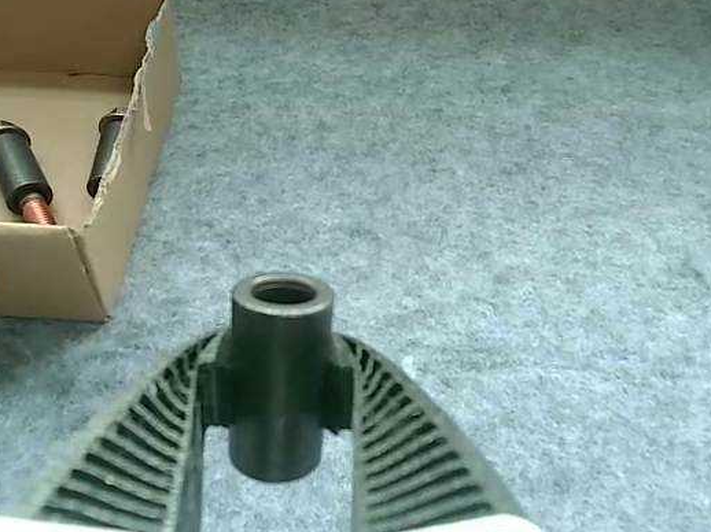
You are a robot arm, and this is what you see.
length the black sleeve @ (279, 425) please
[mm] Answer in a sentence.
At its longest, the black sleeve @ (279, 425) measures roughly 38 millimetres.
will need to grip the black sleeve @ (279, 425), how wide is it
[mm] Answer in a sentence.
The real-world width of the black sleeve @ (279, 425) is close to 26 millimetres.
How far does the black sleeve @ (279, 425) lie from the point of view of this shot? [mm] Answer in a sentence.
The camera depth at the black sleeve @ (279, 425) is 108 millimetres.
